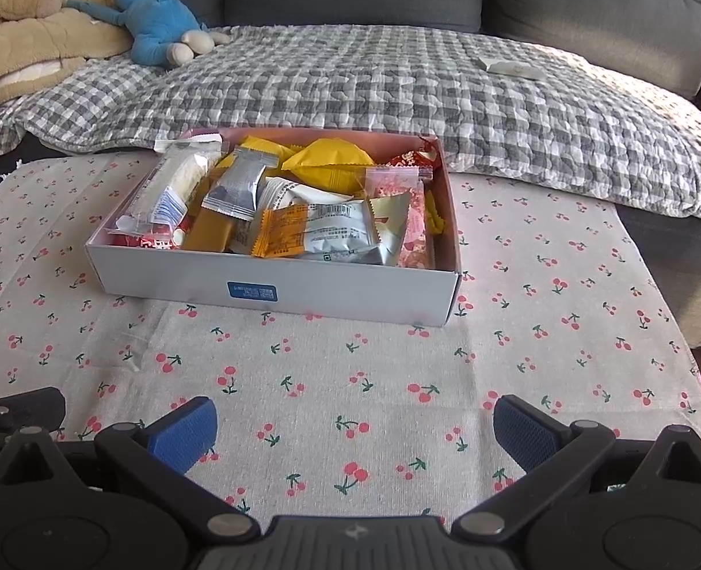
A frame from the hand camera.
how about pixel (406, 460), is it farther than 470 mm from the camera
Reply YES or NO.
NO.
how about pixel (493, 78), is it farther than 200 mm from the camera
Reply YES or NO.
YES.
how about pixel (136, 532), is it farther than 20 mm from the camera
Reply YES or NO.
YES.
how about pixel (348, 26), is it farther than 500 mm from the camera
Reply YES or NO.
YES.
